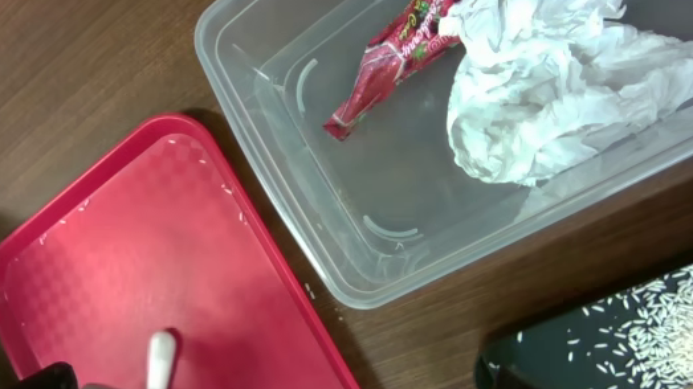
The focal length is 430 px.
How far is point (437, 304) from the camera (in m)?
0.304
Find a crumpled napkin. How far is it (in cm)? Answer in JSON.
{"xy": [539, 77], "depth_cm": 25.5}
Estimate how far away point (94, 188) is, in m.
0.389
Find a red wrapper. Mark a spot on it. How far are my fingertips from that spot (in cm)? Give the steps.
Where the fingertips would meet: pixel (282, 385), depth ≈ 9.5 cm
Red wrapper: pixel (400, 50), depth ≈ 28.1 cm
Forward = object depth - fingertip depth = 28.1 - 9.5 = 18.6 cm
Right of the fingertips ≈ 7.7 cm
Down from the fingertips ≈ -15.1 cm
Total distance = √(forward² + right² + down²) = √(18.6² + 7.7² + (-15.1)²) = 25.2 cm
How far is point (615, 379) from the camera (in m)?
0.271
